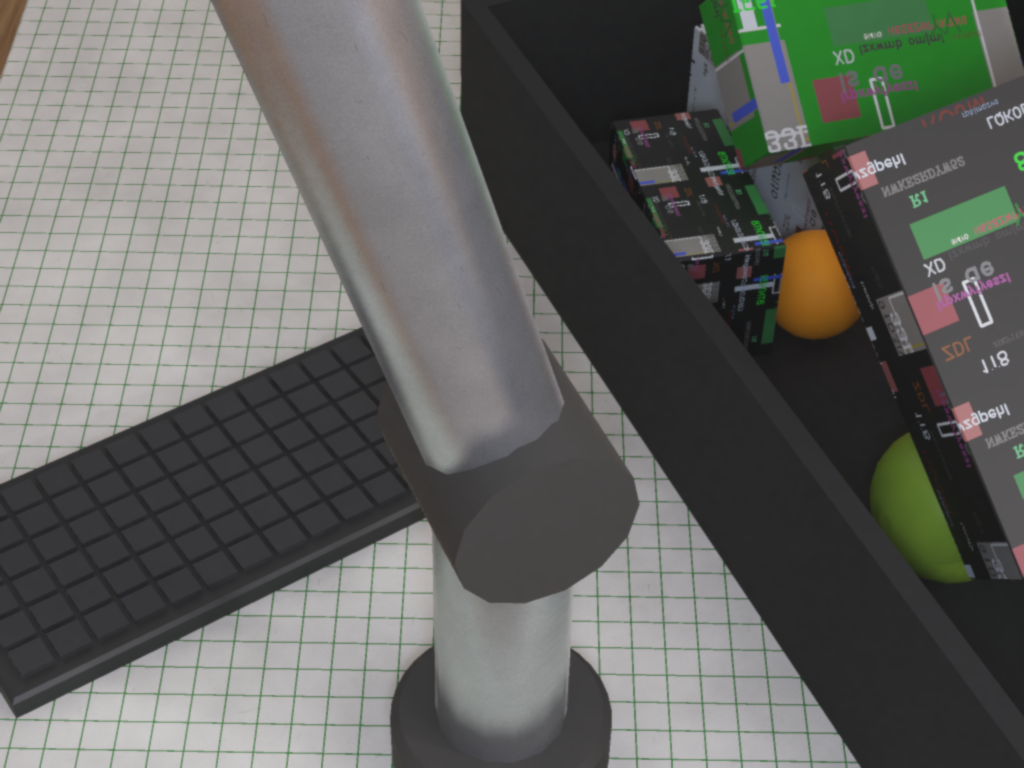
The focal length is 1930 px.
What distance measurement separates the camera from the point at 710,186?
3.405 feet

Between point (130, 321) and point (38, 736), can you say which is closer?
point (38, 736)

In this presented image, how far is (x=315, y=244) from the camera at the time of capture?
44.24 inches

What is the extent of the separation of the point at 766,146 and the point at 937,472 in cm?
22.6

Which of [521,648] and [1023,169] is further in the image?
[1023,169]

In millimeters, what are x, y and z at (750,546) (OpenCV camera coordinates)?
(113, 77, 916)

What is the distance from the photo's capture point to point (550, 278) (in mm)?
1079

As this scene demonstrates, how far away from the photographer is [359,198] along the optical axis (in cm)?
58.7

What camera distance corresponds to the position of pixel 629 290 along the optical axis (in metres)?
0.972

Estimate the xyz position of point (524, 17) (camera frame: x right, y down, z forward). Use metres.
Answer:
(0.007, -0.210, 1.105)

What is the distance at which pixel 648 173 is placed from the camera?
104.5 cm

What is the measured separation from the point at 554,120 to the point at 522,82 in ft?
0.124

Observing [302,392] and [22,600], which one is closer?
[22,600]

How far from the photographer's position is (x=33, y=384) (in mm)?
1037

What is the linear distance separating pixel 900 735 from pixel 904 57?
1.320ft

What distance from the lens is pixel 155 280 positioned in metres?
1.099

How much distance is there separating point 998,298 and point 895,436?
0.187 m
